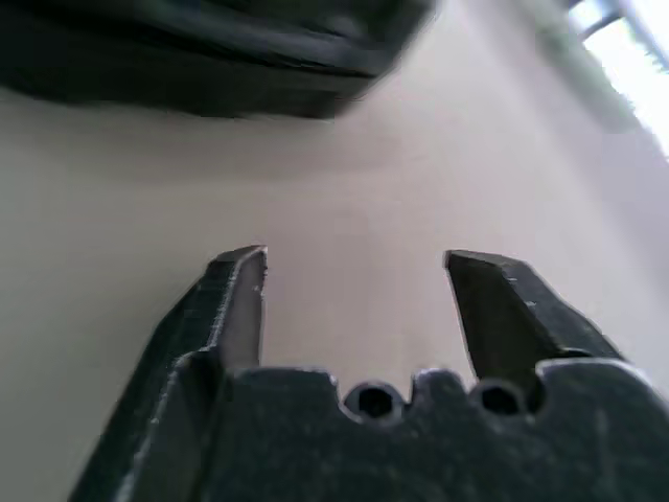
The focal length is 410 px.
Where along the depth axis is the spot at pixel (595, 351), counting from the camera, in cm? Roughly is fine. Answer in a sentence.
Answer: Looking through the camera, the spot at pixel (595, 351) is about 6 cm away.
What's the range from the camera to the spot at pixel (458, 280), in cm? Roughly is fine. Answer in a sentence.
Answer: The spot at pixel (458, 280) is at a depth of 10 cm.
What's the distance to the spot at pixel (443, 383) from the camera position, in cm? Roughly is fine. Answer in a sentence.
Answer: The spot at pixel (443, 383) has a depth from the camera of 6 cm.
